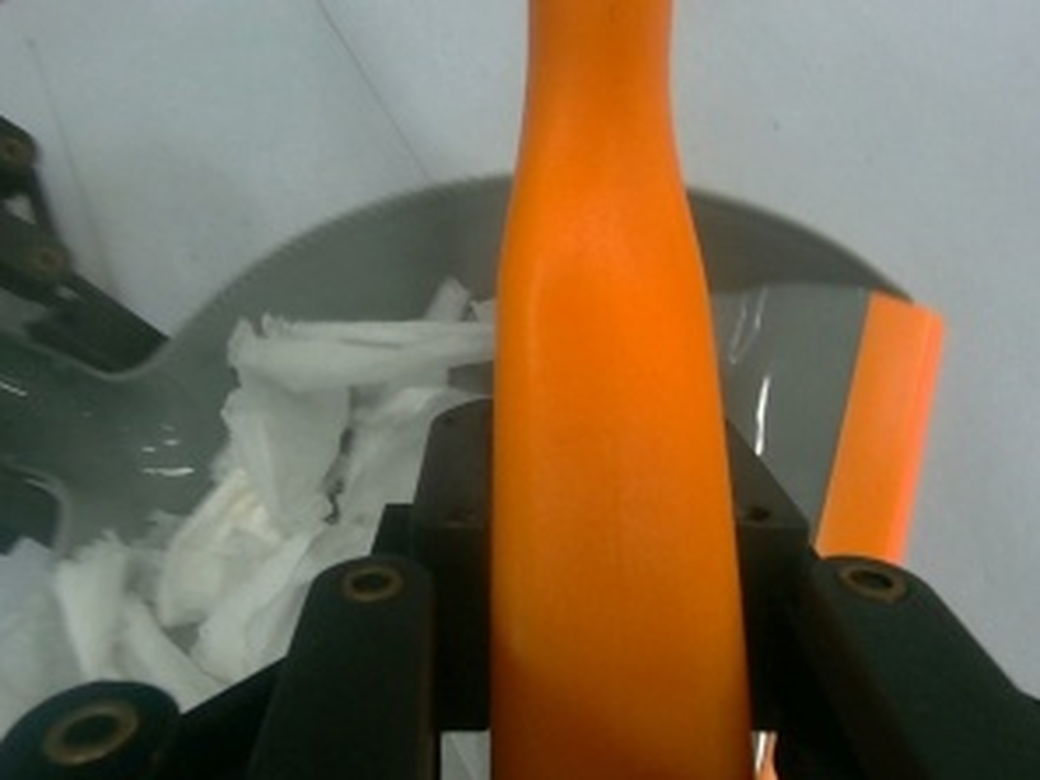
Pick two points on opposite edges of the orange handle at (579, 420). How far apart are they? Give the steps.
Physical size: about 2.4 cm
Edge pixels: (496, 423), (723, 417)
Apparent size = sqrt((723 - 496)^2 + (423 - 417)^2) = 227 px
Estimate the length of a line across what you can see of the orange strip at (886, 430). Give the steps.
Physical size: about 1.6 cm
Edge pixels: (846, 423), (925, 438)
Apparent size = sqrt((925 - 846)^2 + (438 - 423)^2) = 80 px
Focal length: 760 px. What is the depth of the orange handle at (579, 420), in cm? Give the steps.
Depth = focal length * physical size / apparent size = 760 * 2.4 / 227 = 8.0 cm
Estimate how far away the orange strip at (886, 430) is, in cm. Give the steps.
Depth = focal length * physical size / apparent size = 760 * 1.6 / 80 = 15.2 cm
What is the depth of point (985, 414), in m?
0.15
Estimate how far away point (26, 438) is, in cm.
16.4
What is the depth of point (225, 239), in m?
0.21
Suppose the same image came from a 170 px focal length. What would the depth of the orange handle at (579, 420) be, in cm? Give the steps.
Depth = focal length * physical size / apparent size = 170 * 2.4 / 227 = 1.8 cm
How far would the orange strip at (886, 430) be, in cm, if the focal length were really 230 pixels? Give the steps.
Depth = focal length * physical size / apparent size = 230 * 1.6 / 80 = 4.6 cm
